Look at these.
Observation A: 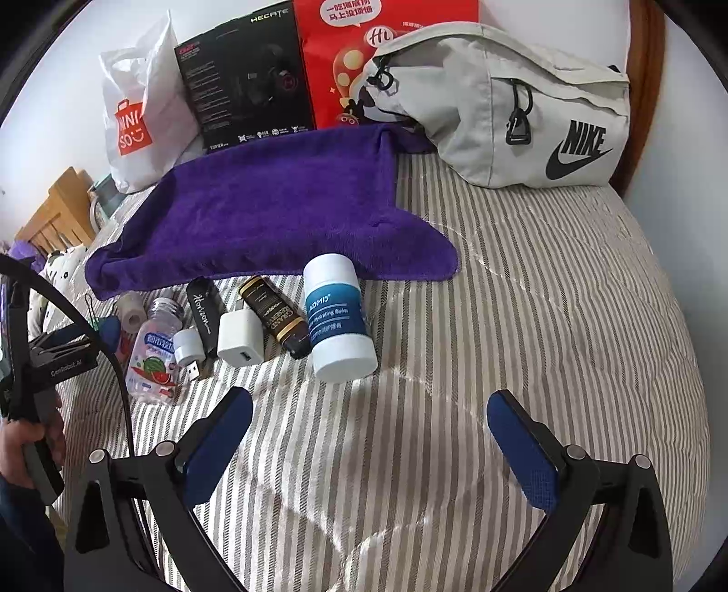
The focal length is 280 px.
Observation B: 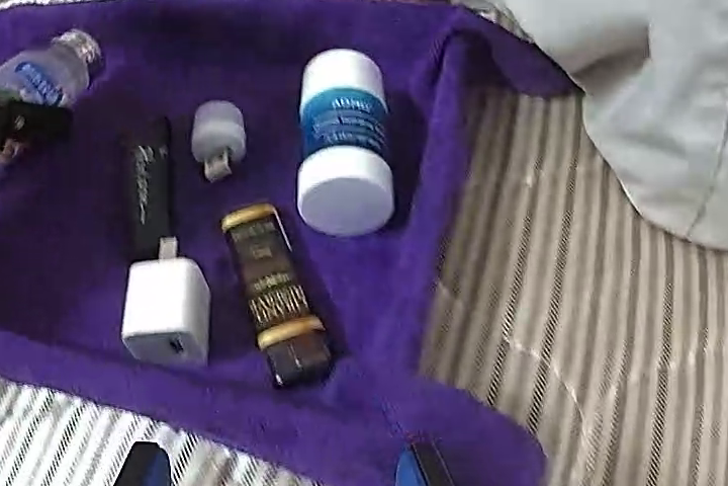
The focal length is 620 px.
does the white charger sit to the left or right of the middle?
Left.
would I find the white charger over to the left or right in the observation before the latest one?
Left.
